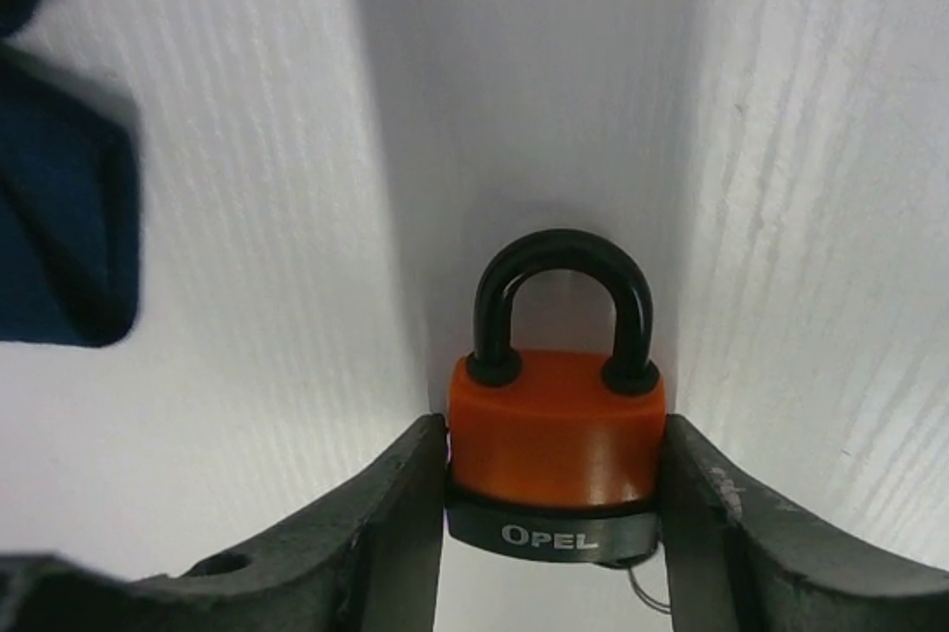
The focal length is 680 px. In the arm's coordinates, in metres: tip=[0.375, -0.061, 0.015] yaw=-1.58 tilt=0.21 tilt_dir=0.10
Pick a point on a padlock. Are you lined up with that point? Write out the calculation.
Padlock: at (556, 430)
Going straight down, the gripper lands at: (554, 425)
Gap right in the image: about 0.002 m
Gap up in the image: about 0.021 m
Image right, in the arm's axes = (cos(yaw), sin(yaw)) = (cos(-1.58), sin(-1.58)) = (-0.009, -1.000)
Image up, in the arm's axes = (-sin(yaw), cos(yaw)) = (1.000, -0.009)
Move = gap right * image right + gap up * image up = 0.002 * (-0.009, -1.000) + 0.021 * (1.000, -0.009) = (0.021, -0.002) m
Goal = tip + move = (0.375, -0.061) + (0.021, -0.002) = (0.396, -0.063) m
Distance to move = sqrt(0.021^2 + (-0.002)^2) = 0.021 m
Lined up (within 0.02 m)? 0.021 >= 0.02, so no
